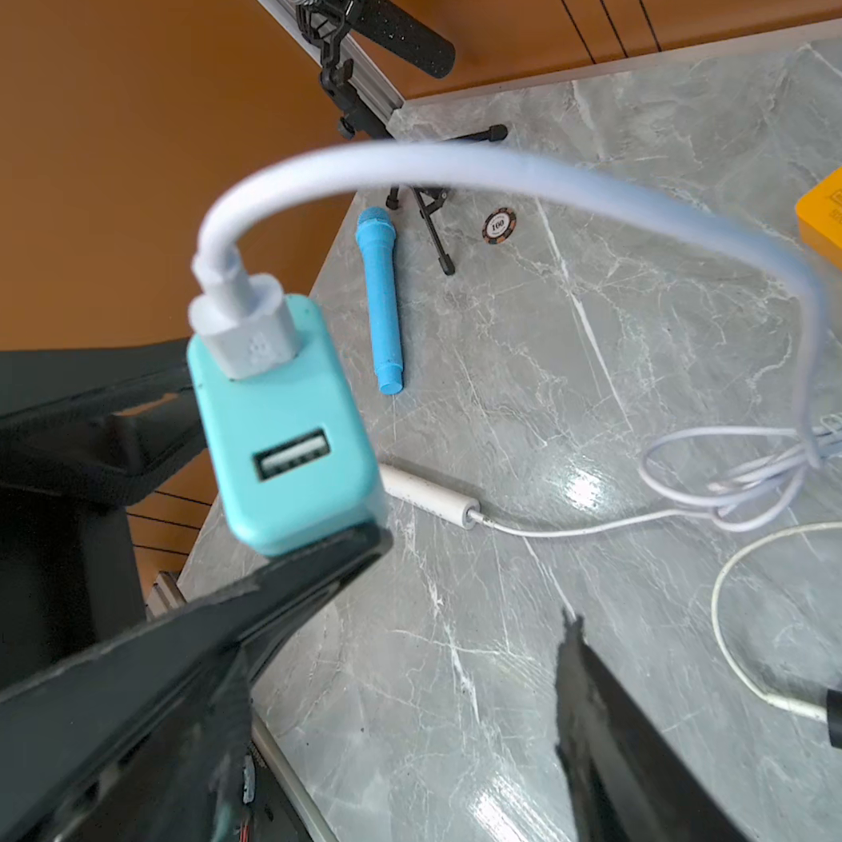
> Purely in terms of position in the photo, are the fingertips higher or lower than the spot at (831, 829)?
In the photo, the fingertips appear higher than the spot at (831, 829).
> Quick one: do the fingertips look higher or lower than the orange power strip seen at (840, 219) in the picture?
The fingertips are lower in the picture.
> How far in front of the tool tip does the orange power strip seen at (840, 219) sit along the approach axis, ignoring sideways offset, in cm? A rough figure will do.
It's 28 cm.
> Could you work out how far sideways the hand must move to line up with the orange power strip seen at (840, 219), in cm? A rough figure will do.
Should be 27 cm to the right.
